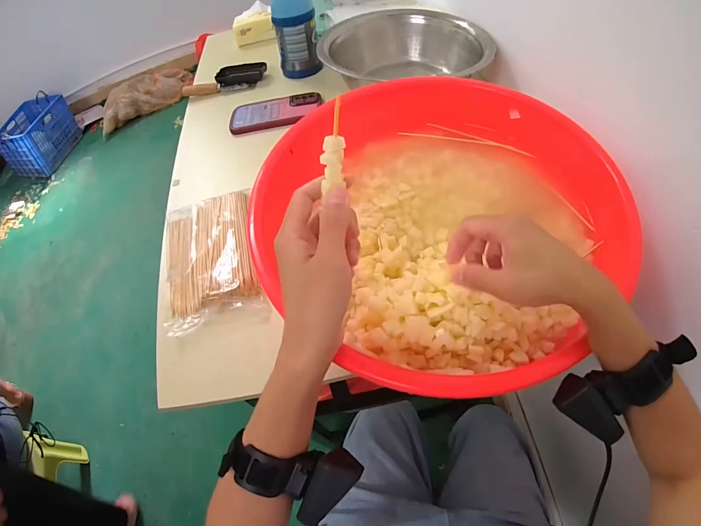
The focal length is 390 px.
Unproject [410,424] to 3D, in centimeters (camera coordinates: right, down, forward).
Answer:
(9.9, 28.4, 64.1)

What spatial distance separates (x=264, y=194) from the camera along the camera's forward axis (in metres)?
0.380

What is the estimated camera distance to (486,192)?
17.54 inches

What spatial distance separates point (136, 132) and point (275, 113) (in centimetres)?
194.3

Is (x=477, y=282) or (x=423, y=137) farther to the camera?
(x=423, y=137)

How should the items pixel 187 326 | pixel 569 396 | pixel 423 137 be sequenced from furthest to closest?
pixel 423 137
pixel 187 326
pixel 569 396

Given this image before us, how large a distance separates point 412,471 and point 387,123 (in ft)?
1.755

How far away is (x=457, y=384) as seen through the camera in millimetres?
263

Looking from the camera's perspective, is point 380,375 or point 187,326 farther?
point 187,326

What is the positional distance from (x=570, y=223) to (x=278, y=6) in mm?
632

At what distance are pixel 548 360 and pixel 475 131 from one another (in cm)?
34.1

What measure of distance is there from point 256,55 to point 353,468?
90.7cm

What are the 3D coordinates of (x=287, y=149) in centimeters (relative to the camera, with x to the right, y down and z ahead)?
(-7.0, -12.1, 40.7)

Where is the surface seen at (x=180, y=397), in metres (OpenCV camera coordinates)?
(-0.204, 0.159, 0.416)

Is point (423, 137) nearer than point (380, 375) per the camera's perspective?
No

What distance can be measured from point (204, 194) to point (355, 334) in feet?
1.149

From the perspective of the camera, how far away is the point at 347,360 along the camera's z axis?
10.88 inches

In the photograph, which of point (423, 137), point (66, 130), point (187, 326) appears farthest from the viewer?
point (66, 130)

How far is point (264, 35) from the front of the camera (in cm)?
84.7

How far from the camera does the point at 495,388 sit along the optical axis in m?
0.259

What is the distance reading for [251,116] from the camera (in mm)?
661

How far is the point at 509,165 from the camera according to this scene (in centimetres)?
46.3

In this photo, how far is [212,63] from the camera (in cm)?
84.2
